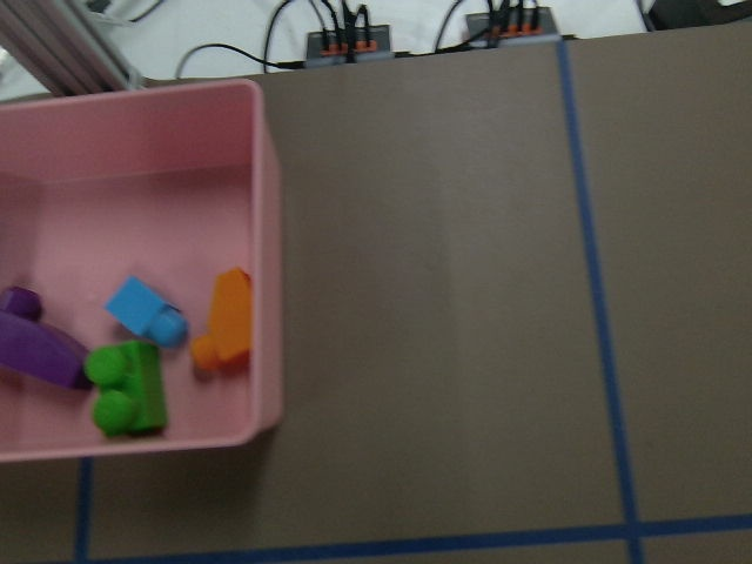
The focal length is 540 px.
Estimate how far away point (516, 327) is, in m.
0.412
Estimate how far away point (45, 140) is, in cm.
40.7
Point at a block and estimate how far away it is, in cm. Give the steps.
Position in the image: (136, 306)
Endpoints: (117, 291), (181, 341)
Apparent size = sqrt((181 - 117)**2 + (341 - 291)**2) = 81 px
Physical size ~ 6.1 cm
Distance = focal length * physical size / apparent size = 540 * 6.1 / 81 = 40.7 cm
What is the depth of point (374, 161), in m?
0.454
